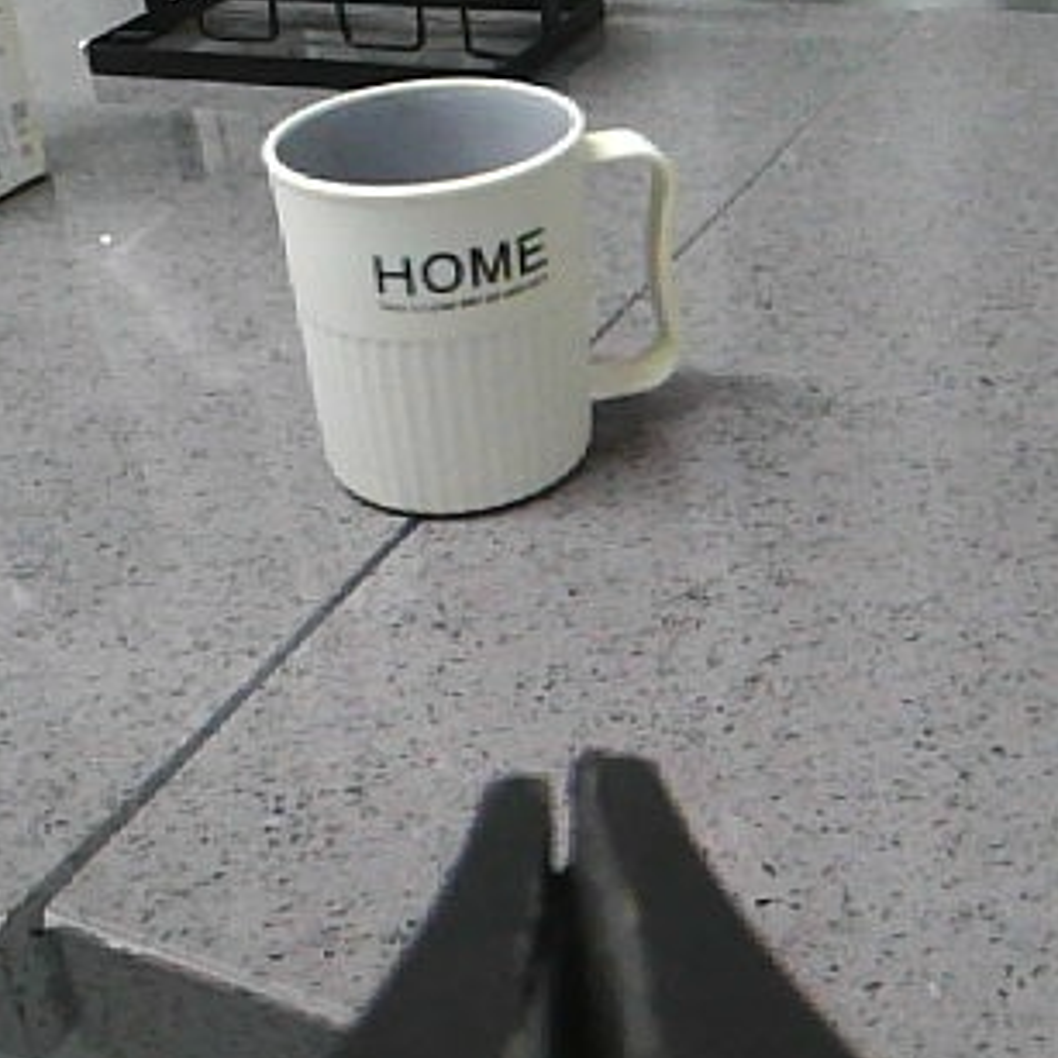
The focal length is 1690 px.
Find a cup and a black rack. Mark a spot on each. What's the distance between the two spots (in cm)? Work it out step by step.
Cup: at (435, 208), depth ≈ 40.4 cm
Black rack: at (267, 25), depth ≈ 85.4 cm
Gap in the image plane ≈ 19.2 cm
Depth gap = 85.4 - 40.4 = 45.0 cm
Total distance = √(gap in the image plane² + depth gap²) = √(19.2² + 45.0²) = 48.9 cm
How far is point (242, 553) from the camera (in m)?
0.451
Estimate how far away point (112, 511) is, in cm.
47.4
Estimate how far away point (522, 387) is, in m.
0.439
